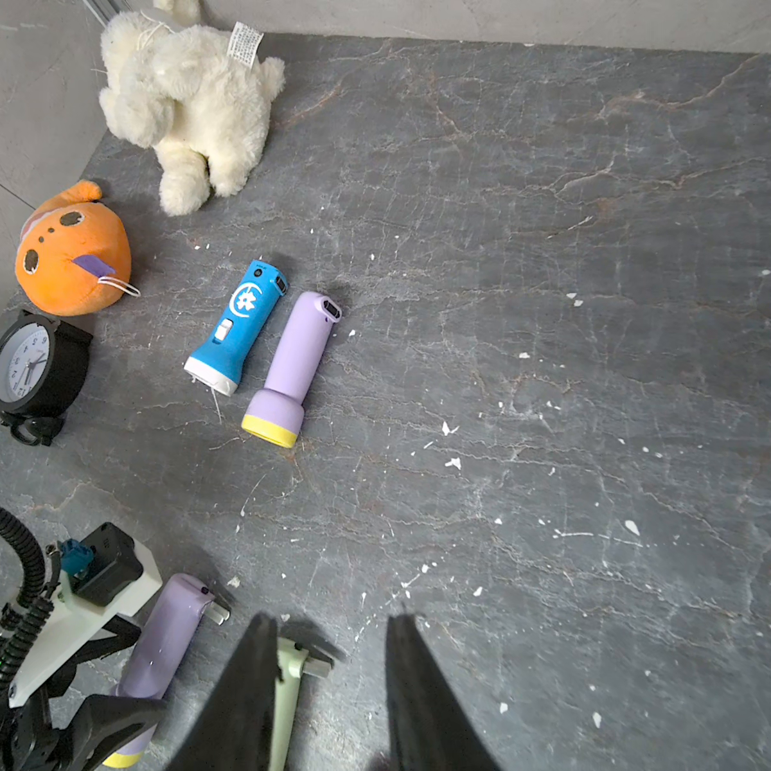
(1) Could you tell me the side and height adjustment to line the gripper up with the orange toy at <72, 258>, in centimetres?
Solution: 25.2 cm to the left and 0.6 cm up
(2) For this frame, decide whether the end effector is aligned with the blue flashlight at <218, 357> to within 5 cm. Reply YES or NO.
Solution: NO
(3) How far must the jaws travel forward to reach the level of the orange toy at <72, 258>, in centimetres?
Solution: about 35.3 cm
(4) Forward distance along the gripper's axis, fingertips to the blue flashlight at <218, 357>, in centimetres?
Solution: about 27.3 cm
